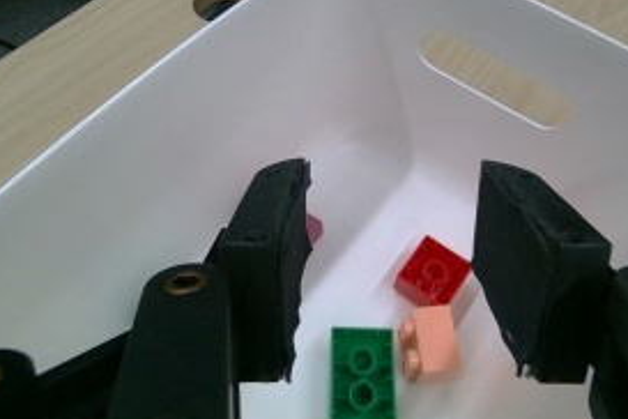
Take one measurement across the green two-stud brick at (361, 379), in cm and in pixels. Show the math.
Physical size ≈ 3.1 cm
Endpoints: (332, 379), (394, 379)
Apparent size = 394 - 332 = 62 px
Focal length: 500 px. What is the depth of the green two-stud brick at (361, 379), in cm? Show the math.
Depth = focal length * physical size / apparent size = 500 * 3.1 / 62 = 25.0 cm
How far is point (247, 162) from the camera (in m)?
0.27
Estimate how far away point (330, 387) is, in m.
0.26
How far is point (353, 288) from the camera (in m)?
0.29
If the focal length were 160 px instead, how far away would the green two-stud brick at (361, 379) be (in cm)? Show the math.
Depth = focal length * physical size / apparent size = 160 * 3.1 / 62 = 8.0 cm
